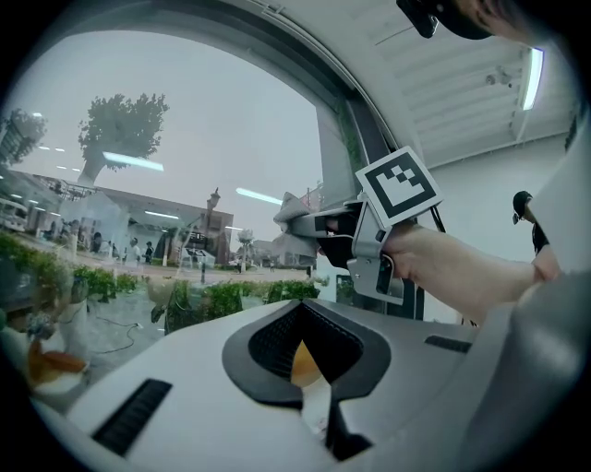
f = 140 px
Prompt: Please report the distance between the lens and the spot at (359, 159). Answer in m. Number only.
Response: 0.703

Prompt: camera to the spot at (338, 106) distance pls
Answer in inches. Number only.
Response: 33.5

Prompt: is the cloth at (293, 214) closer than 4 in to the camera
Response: nope

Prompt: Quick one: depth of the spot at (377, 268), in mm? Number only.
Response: 135

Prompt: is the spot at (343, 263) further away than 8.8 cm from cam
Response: yep

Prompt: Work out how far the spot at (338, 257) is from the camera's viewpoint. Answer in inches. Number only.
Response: 7.4

